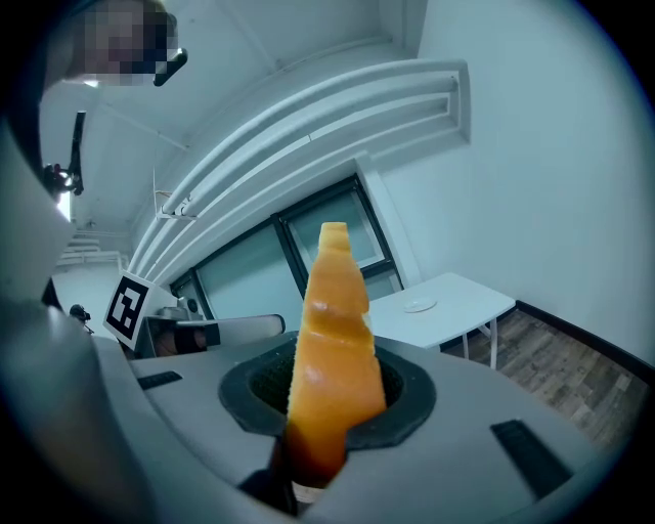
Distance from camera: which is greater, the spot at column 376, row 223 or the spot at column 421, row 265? Between the spot at column 376, row 223 and the spot at column 421, row 265, the object deeper in the scene is the spot at column 376, row 223.
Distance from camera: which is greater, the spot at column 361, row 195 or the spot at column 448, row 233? Between the spot at column 361, row 195 and the spot at column 448, row 233, the object deeper in the scene is the spot at column 361, row 195.
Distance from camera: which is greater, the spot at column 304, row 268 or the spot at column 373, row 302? Between the spot at column 304, row 268 and the spot at column 373, row 302, the object deeper in the scene is the spot at column 304, row 268.
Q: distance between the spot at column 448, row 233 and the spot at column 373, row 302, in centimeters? In the real scene, the spot at column 448, row 233 and the spot at column 373, row 302 are separated by 75.4 centimetres, point to point.
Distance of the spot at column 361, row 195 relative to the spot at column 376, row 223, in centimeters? The spot at column 376, row 223 and the spot at column 361, row 195 sit about 28.0 centimetres from each other.
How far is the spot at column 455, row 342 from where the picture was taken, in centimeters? The distance between the lens and the spot at column 455, row 342 is 102.5 centimetres.
